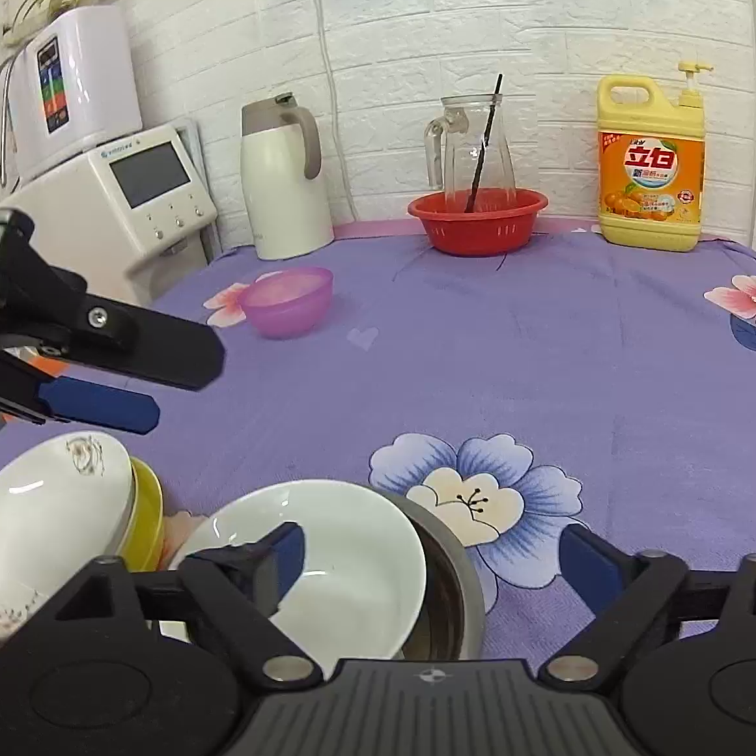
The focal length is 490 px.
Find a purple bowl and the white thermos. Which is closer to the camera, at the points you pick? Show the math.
Purple bowl: at (288, 302), depth ≈ 42.7 cm
White thermos: at (282, 182), depth ≈ 63.4 cm
Comparison: 42.7 < 63.4
Answer: purple bowl
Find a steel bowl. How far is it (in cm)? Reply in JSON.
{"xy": [458, 592], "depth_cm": 17.4}
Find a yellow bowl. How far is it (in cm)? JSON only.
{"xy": [148, 514], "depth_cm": 24.4}
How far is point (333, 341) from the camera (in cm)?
44.1
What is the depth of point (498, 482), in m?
0.275
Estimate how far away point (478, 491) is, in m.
0.272
